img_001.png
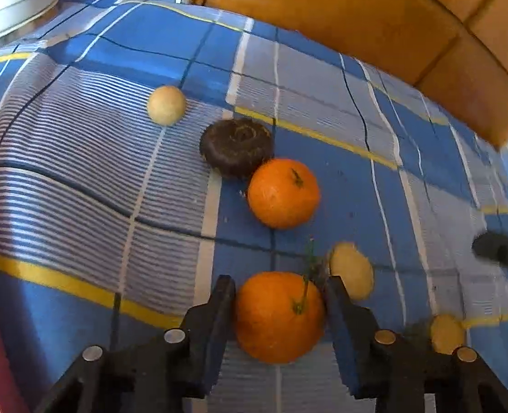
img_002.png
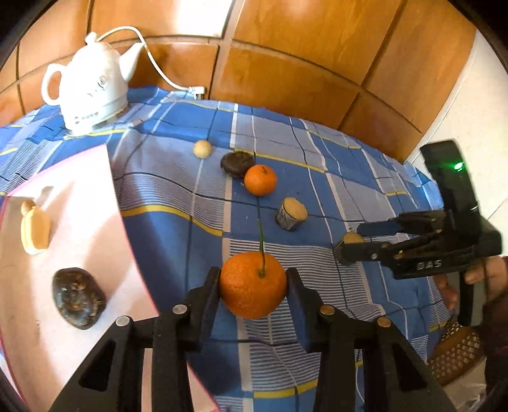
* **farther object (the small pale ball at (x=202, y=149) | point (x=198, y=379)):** The small pale ball at (x=202, y=149).
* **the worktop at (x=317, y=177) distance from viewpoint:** 31.0 cm.
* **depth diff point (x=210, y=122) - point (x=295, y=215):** 11.3 cm.
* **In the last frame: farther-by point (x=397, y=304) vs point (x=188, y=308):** 11.6 cm.
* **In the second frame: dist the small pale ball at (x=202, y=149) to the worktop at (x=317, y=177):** 19.0 cm.
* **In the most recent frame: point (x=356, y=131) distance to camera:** 50.7 cm.
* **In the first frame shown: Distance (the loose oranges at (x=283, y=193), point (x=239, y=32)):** 24.2 cm.
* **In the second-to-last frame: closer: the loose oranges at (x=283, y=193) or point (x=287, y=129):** The loose oranges at (x=283, y=193).
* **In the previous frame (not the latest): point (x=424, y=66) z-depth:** 38.0 cm.
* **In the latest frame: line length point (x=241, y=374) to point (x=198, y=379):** 3.6 cm.
